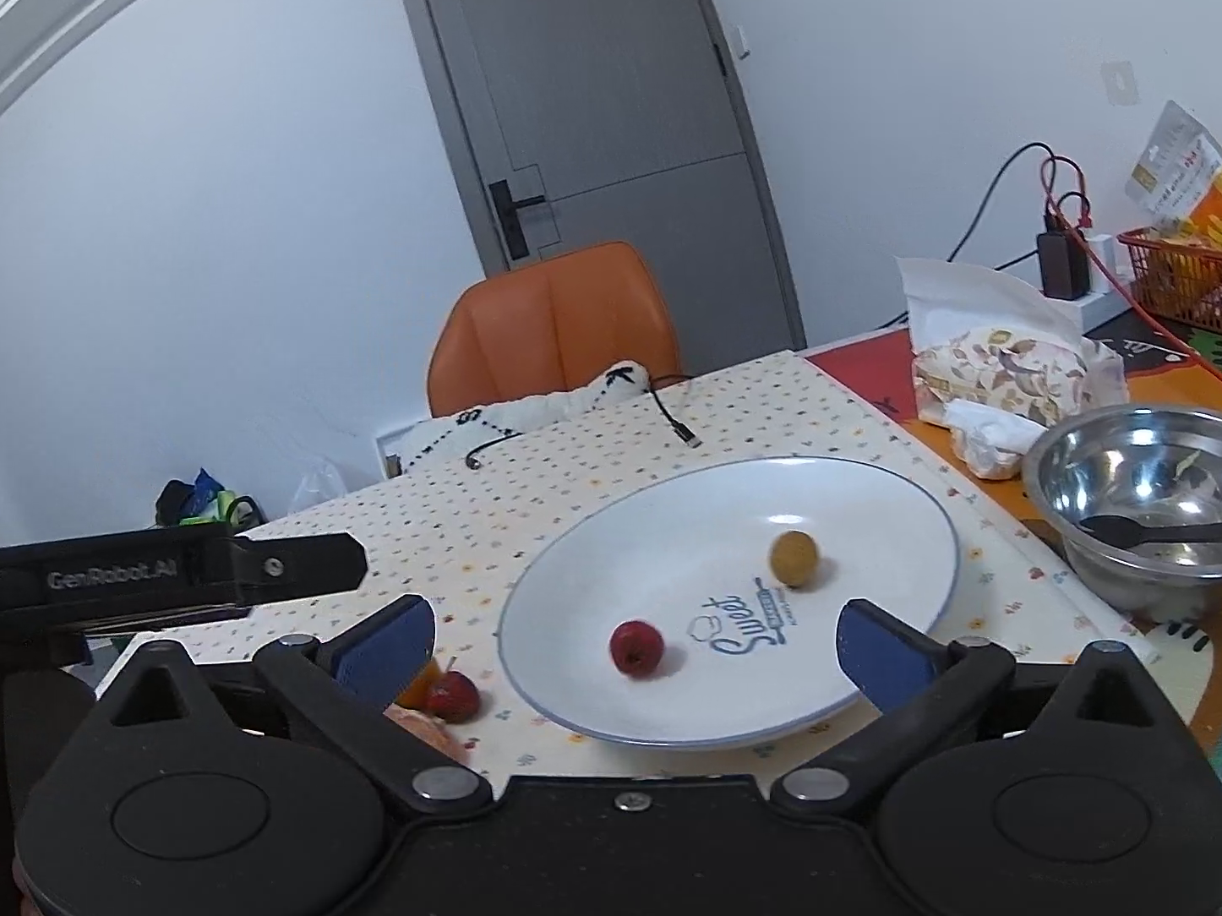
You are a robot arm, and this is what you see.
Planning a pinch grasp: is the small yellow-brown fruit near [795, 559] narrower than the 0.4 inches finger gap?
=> No.
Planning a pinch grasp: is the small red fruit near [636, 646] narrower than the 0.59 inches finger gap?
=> No.
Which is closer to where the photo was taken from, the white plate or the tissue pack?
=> The white plate.
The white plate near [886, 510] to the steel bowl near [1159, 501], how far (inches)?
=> About 5.8 inches.
